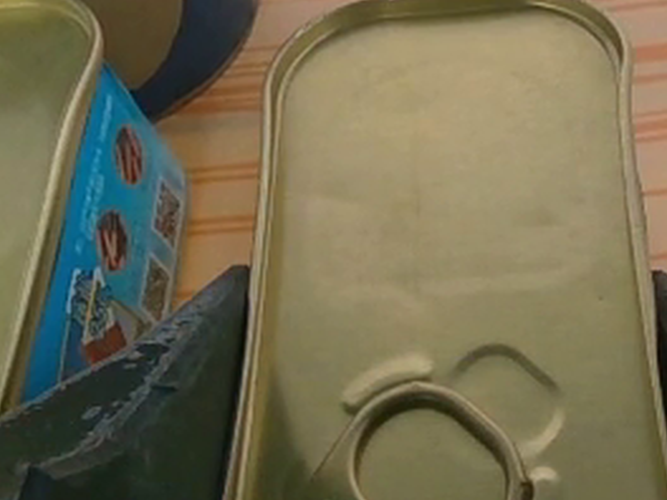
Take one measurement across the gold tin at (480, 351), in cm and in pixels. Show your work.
Physical size ~ 5.0 cm
Edges: (246, 351), (653, 351)
Size in the image = 653 - 246 = 407 px
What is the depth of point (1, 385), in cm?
13.4
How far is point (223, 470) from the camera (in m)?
0.11
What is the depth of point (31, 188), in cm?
15.1
